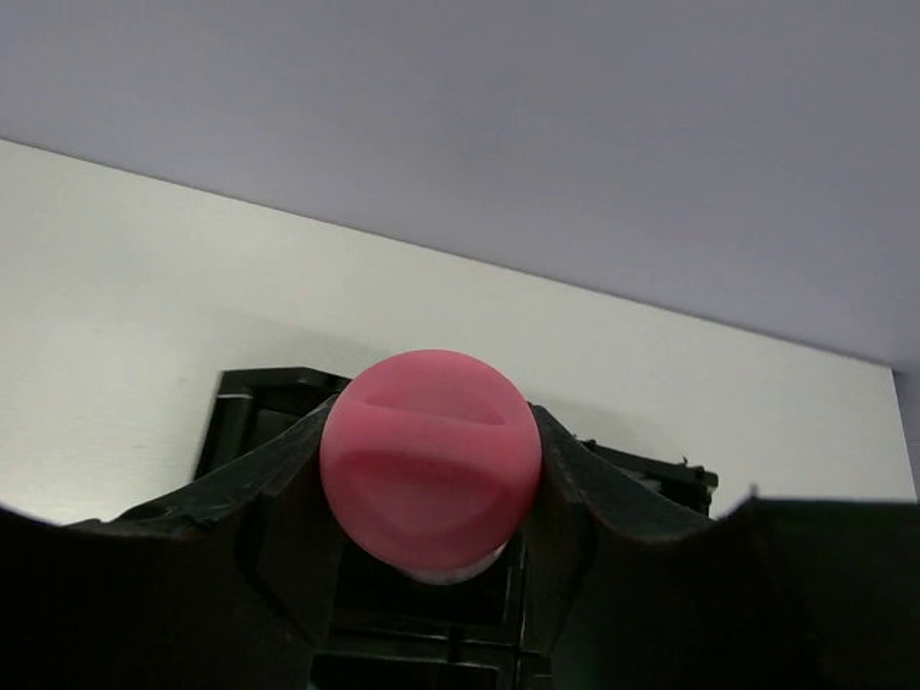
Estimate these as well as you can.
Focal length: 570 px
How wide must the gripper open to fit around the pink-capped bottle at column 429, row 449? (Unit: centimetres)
Roughly 4 centimetres.
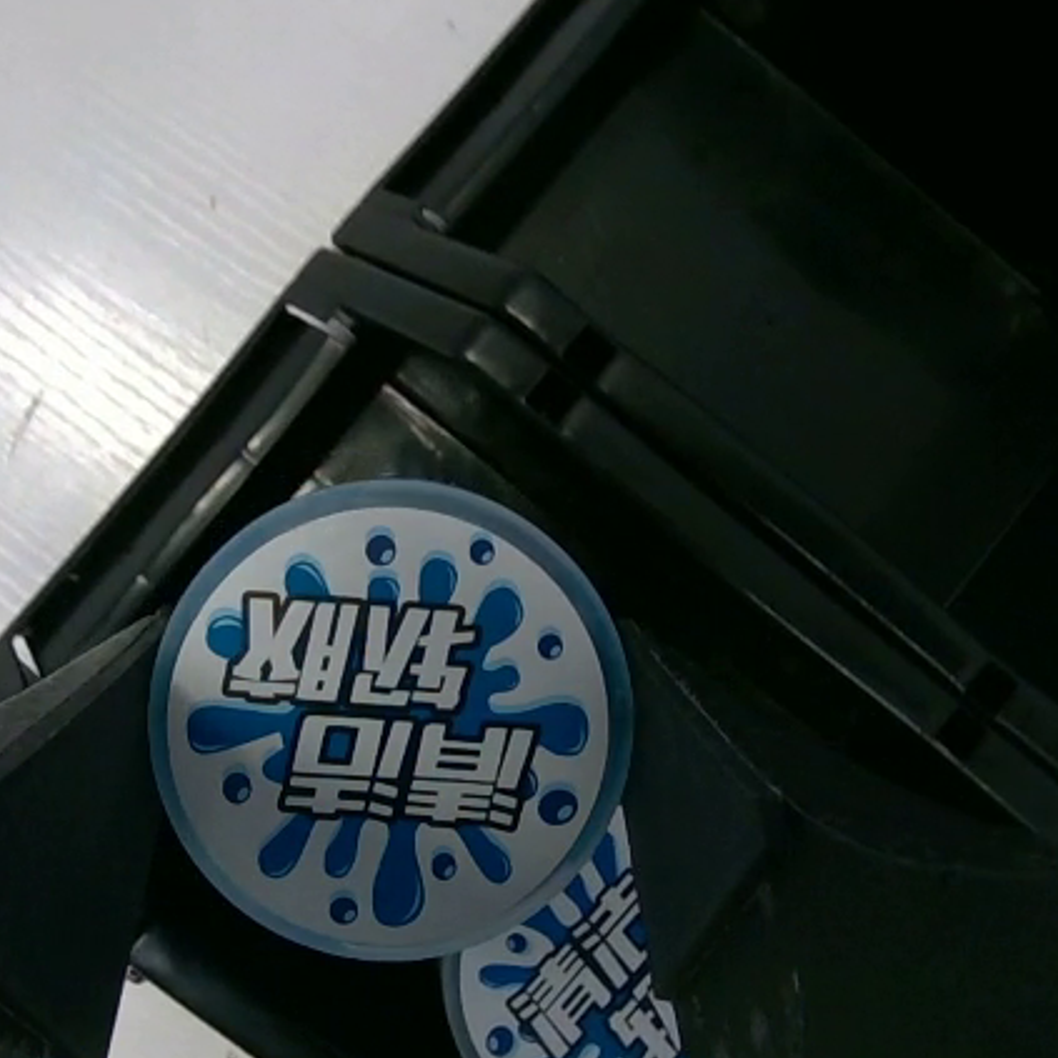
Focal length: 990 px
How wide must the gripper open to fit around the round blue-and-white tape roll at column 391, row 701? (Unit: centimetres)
Roughly 6 centimetres.
